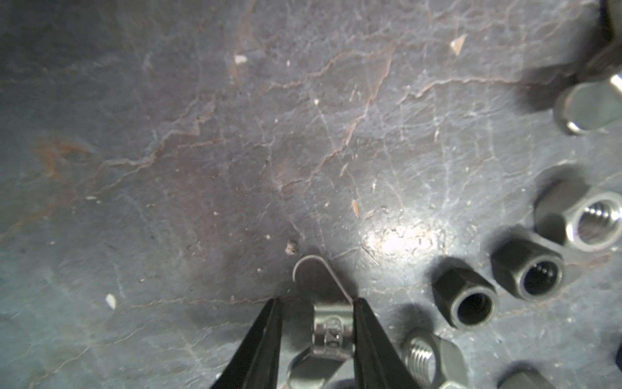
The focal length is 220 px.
How wide do my fingers need to spread to hold the black nut at pixel (465, 295) in millimeters? Roughly is fine. Just the number. 22
Tell me how far into the scene the black nut at pixel (465, 295) sits, measured from the camera. Use millimeters. Roughly is fine. Just the number. 86
